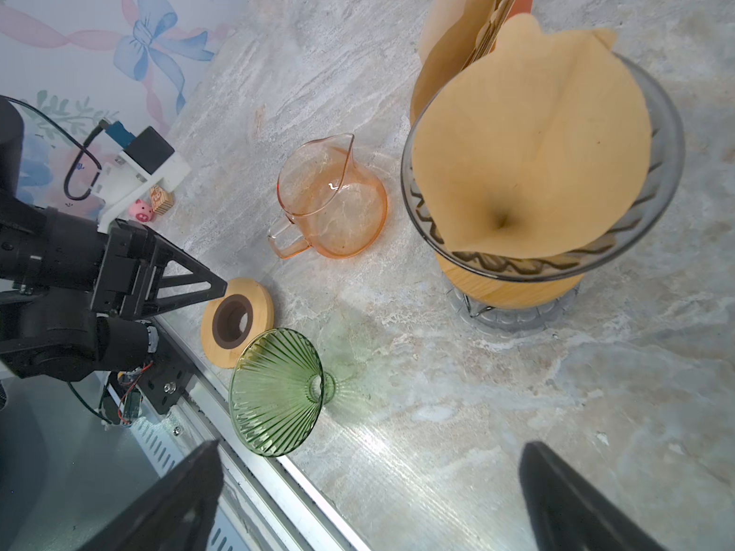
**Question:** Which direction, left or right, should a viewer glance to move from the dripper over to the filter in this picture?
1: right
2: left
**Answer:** 2

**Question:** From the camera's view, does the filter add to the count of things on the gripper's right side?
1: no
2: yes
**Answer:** 2

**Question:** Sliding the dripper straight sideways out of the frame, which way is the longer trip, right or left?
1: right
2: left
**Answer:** 2

